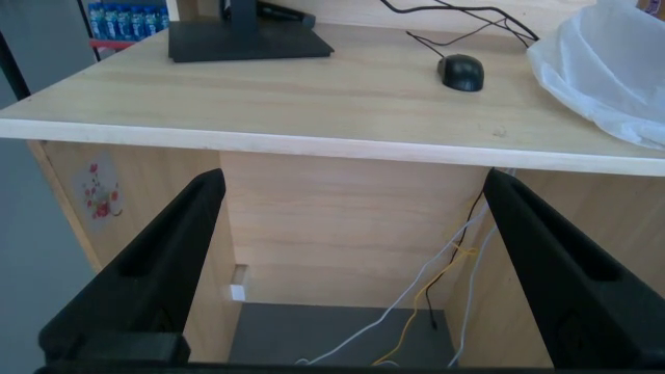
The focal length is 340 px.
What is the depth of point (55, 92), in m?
0.341
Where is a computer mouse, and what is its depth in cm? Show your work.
Location: (460, 71)
Edge pixels: (439, 72), (483, 72)
Apparent size = 483 − 439 = 44 px
Real size ≈ 5.5 cm
Depth = focal length × real size / apparent size = 340 × 5.5 / 44 = 42.5 cm
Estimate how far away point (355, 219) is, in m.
1.005
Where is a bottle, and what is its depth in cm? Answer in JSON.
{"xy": [114, 25], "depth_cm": 160.0}
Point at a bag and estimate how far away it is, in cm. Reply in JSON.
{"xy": [596, 61], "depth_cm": 36.3}
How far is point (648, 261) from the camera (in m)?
0.521
